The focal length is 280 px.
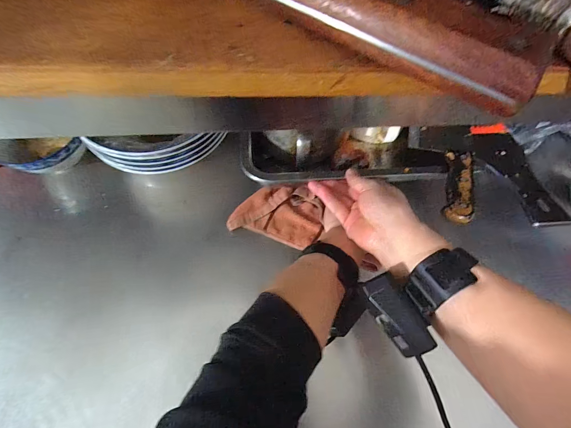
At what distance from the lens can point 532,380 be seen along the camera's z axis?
18.7 cm

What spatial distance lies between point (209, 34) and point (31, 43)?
76 millimetres

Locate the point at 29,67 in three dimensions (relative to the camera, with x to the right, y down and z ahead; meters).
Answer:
(-0.107, -0.061, 0.119)

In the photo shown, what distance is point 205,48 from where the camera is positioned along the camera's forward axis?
0.422 ft

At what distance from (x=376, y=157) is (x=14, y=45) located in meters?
0.443

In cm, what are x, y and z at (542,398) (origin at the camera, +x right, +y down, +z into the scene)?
(16.8, 12.0, 18.5)

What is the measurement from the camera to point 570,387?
0.175 meters

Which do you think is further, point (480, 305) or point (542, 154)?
point (542, 154)

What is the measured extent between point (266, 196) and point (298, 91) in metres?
0.300

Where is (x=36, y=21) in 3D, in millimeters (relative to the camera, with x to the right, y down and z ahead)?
(-117, -90, 133)

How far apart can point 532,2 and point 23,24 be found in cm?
23.5

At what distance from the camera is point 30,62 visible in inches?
4.70

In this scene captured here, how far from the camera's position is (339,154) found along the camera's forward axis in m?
0.412

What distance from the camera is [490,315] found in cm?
21.1

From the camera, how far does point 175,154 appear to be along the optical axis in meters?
0.369

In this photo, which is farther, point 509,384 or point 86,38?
point 509,384

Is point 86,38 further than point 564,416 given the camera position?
No

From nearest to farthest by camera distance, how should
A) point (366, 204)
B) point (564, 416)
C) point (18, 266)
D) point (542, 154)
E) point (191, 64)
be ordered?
point (191, 64), point (564, 416), point (366, 204), point (18, 266), point (542, 154)

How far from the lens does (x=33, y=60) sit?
0.393ft

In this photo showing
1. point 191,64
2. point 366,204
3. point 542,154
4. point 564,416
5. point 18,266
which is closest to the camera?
point 191,64

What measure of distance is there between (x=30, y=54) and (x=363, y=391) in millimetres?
663

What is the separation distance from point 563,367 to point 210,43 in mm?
277

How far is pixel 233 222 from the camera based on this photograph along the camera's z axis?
417 millimetres
